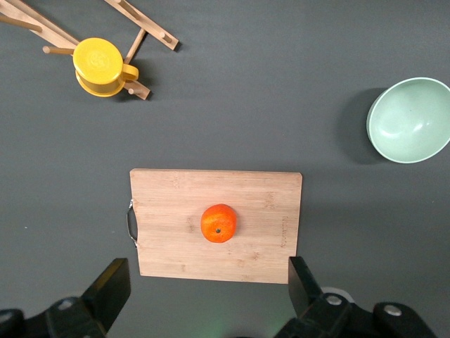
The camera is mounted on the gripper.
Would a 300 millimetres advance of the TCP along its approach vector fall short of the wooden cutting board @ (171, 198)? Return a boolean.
true
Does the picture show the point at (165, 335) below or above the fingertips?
below
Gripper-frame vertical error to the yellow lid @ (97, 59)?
up: 8.0 inches
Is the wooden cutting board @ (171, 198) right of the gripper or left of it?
left
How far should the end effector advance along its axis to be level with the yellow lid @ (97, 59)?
9.7 inches
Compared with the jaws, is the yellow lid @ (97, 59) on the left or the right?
left
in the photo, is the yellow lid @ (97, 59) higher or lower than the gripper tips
higher
